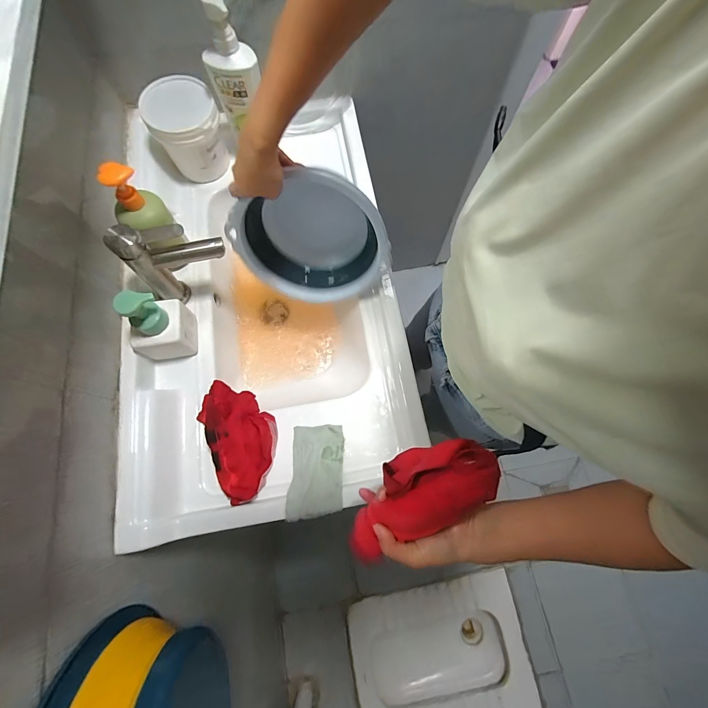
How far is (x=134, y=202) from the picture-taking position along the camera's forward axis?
488 mm

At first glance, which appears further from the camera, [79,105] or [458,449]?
[79,105]

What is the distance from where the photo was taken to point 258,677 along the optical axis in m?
1.020

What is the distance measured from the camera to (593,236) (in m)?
0.187

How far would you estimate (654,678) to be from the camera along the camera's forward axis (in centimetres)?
115.1

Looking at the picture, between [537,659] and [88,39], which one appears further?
[537,659]

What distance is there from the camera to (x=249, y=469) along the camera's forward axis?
495 millimetres

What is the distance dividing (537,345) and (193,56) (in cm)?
80.5

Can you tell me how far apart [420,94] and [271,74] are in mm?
613

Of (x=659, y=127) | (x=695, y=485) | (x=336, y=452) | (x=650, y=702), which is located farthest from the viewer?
(x=650, y=702)

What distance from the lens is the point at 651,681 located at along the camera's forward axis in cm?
114.4

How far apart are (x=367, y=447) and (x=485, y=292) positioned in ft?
1.147

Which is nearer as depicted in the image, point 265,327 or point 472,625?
point 265,327

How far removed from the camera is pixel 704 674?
1203mm

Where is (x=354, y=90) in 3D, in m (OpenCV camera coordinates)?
(0.001, -0.551, 0.694)

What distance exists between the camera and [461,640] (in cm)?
119.1

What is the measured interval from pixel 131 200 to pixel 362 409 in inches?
18.42

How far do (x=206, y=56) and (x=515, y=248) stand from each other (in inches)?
23.43

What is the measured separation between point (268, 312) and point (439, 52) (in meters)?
0.632

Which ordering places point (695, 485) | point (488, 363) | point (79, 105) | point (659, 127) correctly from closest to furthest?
1. point (659, 127)
2. point (695, 485)
3. point (488, 363)
4. point (79, 105)

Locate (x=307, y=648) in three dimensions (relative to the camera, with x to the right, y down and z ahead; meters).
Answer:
(-0.160, 1.004, 1.133)

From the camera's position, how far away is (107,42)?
562 millimetres

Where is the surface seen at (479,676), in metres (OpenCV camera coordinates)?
(0.421, 1.083, 1.115)
